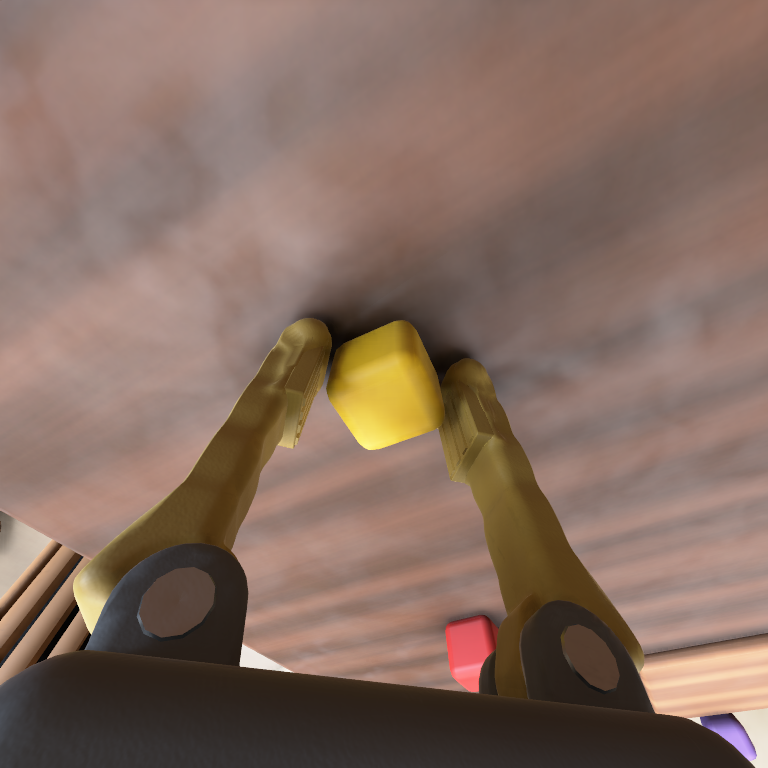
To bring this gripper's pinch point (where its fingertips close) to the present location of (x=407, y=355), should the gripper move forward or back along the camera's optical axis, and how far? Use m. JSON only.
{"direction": "back", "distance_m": 0.033}

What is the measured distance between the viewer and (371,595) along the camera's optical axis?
23.6cm

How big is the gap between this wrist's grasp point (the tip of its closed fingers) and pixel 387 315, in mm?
23

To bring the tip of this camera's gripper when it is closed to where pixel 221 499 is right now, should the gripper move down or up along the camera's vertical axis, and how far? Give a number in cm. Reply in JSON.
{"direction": "down", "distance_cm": 2.5}

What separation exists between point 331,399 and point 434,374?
0.038 metres

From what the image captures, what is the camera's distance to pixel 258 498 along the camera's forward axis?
7.18 inches

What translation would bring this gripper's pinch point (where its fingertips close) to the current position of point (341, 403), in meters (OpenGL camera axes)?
(-0.013, -0.010, 0.027)

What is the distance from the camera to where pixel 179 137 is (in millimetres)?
98

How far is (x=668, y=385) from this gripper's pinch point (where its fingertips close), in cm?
11.4

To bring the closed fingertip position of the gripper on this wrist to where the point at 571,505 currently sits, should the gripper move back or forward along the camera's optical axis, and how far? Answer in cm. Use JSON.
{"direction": "forward", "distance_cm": 4.8}

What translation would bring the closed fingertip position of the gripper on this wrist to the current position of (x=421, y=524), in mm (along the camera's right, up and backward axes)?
(20, -80, -58)

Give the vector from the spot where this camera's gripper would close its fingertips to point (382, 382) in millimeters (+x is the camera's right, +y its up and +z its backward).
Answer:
(-1, -3, 31)

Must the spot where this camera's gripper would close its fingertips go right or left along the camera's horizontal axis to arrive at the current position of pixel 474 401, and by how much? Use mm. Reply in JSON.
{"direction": "right", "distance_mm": 29}

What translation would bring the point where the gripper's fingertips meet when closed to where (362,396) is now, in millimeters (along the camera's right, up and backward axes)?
(-7, -7, 29)

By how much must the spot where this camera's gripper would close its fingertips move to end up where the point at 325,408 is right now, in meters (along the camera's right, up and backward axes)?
(-0.025, -0.014, -0.014)

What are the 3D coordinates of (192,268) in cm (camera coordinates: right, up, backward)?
(-6.3, 3.8, -11.8)

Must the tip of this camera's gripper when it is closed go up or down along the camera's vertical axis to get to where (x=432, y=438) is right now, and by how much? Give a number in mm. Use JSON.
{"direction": "down", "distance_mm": 28}

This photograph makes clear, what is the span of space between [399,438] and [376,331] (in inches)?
1.46

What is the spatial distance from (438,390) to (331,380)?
0.035 metres

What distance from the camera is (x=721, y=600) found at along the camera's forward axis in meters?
0.236
